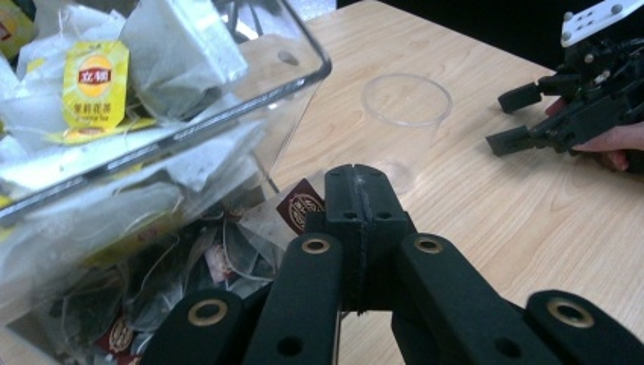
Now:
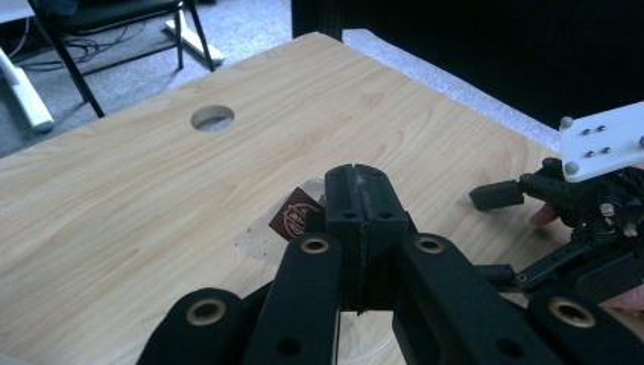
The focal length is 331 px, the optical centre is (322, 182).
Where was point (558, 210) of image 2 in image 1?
[567, 100]
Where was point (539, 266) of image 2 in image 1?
[547, 121]
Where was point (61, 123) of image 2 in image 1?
hidden
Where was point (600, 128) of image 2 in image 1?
[591, 12]
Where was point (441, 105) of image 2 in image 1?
[477, 48]
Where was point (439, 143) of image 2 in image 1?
[475, 72]
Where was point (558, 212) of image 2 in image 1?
[567, 101]
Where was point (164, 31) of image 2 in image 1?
hidden
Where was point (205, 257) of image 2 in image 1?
[300, 132]
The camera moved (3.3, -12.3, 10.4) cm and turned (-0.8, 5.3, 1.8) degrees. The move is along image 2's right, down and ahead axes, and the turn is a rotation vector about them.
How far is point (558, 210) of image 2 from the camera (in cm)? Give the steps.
Match in image 1: (567, 100)
Lens distortion: small
With the camera's turn undone = (567, 100) rotated by (0.8, -5.3, -1.8) degrees = (521, 93)
Shift in y = 93 − 210 = -117 px
Pixels from centre = 93 − 182 = -89 px
Depth = (focal length × move down − pixels from centre × move ahead) / shift = (331 × (-12.3) − (-89) × 10.4) / (-117) = (-4071.3 − (-925.6)) / (-117) = -3145.7 / (-117) = 26.9 cm
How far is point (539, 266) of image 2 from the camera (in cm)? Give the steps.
Match in image 1: (547, 121)
Lens distortion: small
With the camera's turn undone = (547, 121) rotated by (0.8, -5.3, -1.8) degrees = (503, 113)
Shift in y = 113 − 266 = -153 px
Pixels from centre = 113 − 182 = -69 px
Depth = (focal length × move down − pixels from centre × move ahead) / shift = (331 × (-12.3) − (-69) × 10.4) / (-153) = (-4071.3 − (-717.6)) / (-153) = -3353.7 / (-153) = 21.9 cm
